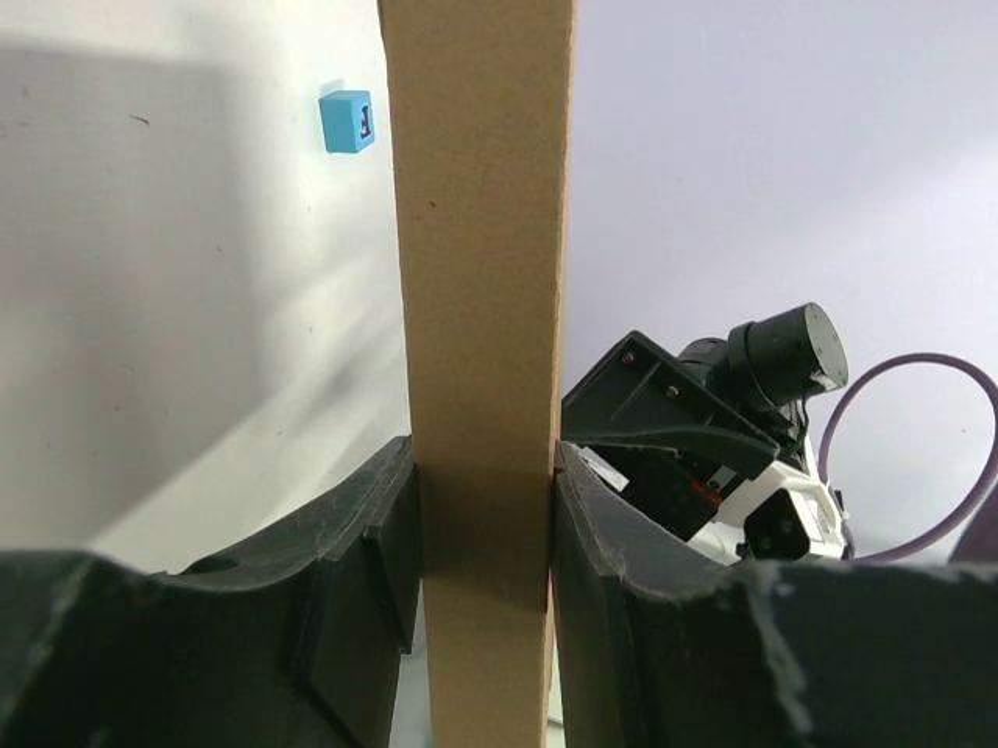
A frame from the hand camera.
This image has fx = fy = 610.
Given a 1 centimetre finger opening, is the tiny blue cube at (348, 116) too wide? Yes or no?
yes
Horizontally speaking, does the tiny blue cube at (348, 116) need to move left or right to be in the middle of the image?
right
camera-relative depth of the tiny blue cube at (348, 116) versus the cardboard at (479, 70): farther or closer?
farther
